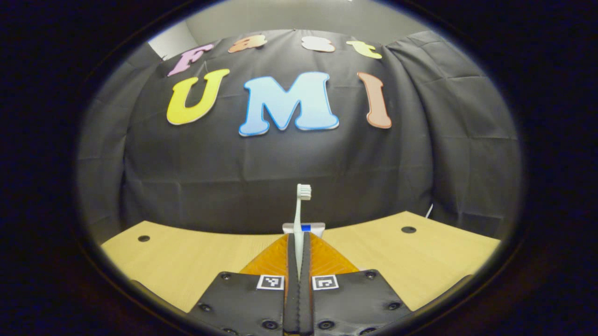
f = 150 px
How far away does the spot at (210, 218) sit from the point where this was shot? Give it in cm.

Roughly 55.7 centimeters from the viewpoint.

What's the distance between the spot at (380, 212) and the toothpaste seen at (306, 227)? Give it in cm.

I'd say 66.9 centimeters.

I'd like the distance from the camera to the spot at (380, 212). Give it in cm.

66.0 centimeters.

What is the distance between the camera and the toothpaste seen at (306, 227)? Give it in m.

Somewhere near 0.159 meters.

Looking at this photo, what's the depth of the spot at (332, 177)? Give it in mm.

It's about 618 millimeters away.

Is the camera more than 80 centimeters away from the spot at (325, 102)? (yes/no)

No

